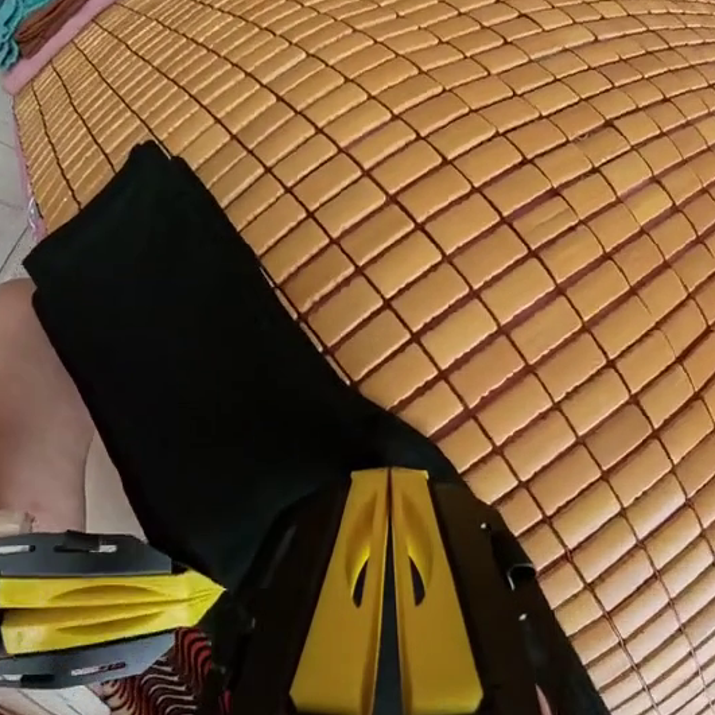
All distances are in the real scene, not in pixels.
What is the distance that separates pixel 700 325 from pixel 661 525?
4.99 inches

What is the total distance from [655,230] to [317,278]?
0.689 ft

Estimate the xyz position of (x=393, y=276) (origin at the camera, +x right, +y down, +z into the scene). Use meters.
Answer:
(0.019, -0.045, 0.211)

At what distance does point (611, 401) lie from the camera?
0.180 m

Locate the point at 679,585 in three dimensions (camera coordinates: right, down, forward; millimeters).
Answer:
(199, 122, 146)

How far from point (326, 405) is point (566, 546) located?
0.508ft

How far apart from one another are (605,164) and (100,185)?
36.7 cm

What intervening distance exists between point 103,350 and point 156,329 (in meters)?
0.050

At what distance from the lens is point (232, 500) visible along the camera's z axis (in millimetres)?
200

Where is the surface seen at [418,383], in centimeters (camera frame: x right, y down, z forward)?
(3.2, 1.3, 19.9)

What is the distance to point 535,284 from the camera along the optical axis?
0.198 metres

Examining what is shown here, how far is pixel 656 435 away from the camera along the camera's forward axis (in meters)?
0.171

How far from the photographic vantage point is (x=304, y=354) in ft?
0.679

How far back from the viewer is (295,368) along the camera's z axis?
207 mm

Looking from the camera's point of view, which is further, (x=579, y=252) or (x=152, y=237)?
(x=152, y=237)

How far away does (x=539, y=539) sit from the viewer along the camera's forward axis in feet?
0.564

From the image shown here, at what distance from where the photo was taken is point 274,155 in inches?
9.44

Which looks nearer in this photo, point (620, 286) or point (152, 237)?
point (620, 286)

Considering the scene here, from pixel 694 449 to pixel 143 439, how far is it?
340mm

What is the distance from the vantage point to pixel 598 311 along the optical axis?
0.623 ft

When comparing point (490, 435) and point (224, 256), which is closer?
point (490, 435)
